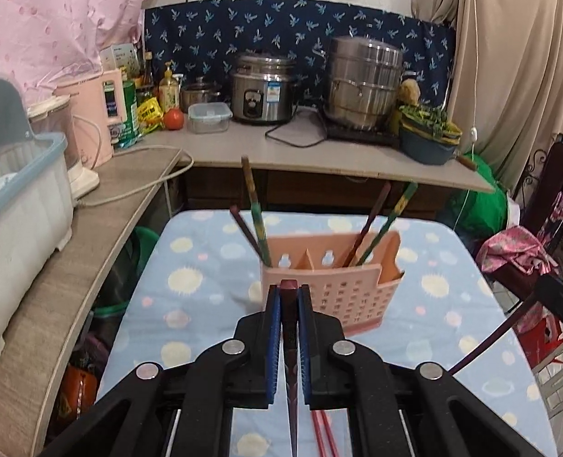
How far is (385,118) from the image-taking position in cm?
91.8

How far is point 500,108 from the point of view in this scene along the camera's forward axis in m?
0.98

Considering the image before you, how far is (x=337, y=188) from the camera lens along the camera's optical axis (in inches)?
35.99

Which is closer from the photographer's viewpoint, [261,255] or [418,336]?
[261,255]

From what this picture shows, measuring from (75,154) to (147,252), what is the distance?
35.2 centimetres

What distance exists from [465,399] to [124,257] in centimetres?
76.9

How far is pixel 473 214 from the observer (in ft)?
3.14

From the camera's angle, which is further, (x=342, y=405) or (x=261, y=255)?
(x=261, y=255)

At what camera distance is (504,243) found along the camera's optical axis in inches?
35.82

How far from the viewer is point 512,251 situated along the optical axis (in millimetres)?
888

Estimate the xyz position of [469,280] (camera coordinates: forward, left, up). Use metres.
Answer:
(0.480, -0.386, -0.111)

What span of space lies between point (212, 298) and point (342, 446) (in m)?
0.30

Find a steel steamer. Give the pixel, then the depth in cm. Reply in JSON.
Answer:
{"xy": [363, 83], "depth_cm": 80.4}

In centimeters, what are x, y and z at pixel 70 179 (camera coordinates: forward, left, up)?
(50.3, 48.2, 10.7)

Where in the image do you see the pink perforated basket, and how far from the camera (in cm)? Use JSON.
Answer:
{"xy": [333, 293], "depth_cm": 32.6}

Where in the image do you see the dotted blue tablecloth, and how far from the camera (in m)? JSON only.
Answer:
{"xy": [197, 289], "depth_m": 0.446}

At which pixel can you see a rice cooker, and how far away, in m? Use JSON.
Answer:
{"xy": [263, 92], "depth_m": 0.902}

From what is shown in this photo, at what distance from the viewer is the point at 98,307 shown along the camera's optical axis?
54.4 centimetres

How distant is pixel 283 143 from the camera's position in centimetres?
87.0

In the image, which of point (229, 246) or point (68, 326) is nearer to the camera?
point (68, 326)

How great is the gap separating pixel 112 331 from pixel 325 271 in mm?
553

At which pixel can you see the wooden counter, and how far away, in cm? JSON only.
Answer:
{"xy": [73, 289], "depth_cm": 33.2}

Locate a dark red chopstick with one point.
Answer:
(292, 403)
